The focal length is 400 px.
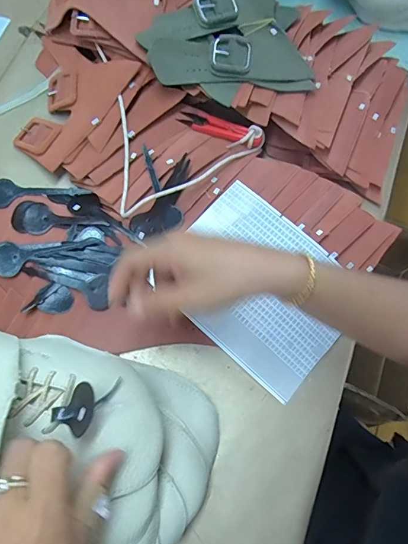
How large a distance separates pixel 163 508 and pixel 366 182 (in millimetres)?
418

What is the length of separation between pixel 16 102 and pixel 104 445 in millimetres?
435

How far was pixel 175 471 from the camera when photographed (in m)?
0.346

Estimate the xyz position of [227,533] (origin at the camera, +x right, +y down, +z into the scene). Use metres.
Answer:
(0.022, 0.251, 0.383)

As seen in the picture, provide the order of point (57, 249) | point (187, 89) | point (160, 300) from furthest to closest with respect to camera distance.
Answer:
point (187, 89) → point (57, 249) → point (160, 300)

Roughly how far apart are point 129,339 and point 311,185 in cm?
27.2

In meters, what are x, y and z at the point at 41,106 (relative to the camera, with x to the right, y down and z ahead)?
(-0.205, -0.209, 0.506)

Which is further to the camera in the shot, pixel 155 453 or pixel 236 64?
pixel 236 64

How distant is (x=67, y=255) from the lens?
16.59 inches

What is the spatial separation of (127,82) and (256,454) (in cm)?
43.4

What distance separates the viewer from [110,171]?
454 millimetres

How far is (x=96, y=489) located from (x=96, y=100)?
1.341ft

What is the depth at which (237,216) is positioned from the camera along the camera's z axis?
44.6 cm

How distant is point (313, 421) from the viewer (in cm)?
42.3

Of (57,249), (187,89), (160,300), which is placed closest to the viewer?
(160,300)

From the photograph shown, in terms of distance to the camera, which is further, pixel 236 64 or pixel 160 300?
pixel 236 64

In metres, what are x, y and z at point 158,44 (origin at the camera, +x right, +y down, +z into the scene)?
(-0.050, -0.252, 0.444)

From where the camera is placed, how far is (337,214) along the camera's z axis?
18.47 inches

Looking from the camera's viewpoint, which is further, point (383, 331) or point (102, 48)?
point (102, 48)

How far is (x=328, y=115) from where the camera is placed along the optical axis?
458 millimetres

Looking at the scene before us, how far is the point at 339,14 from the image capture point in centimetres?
58.0

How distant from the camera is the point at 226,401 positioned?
1.385 feet

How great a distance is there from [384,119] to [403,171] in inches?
38.38
